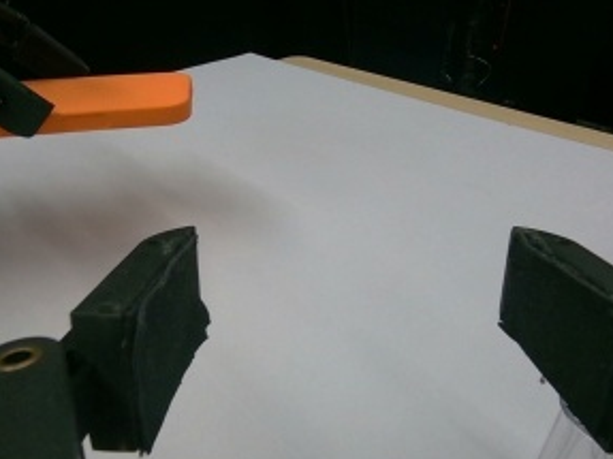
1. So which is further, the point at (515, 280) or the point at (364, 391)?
the point at (364, 391)
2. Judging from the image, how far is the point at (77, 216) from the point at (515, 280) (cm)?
31.5 cm
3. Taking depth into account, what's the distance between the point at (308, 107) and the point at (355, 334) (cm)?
32.0 cm
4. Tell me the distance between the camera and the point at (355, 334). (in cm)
23.6 cm
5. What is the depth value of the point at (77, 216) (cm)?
33.2 cm
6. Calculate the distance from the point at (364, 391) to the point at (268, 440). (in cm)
4.7 cm
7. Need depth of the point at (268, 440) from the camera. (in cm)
19.0 cm
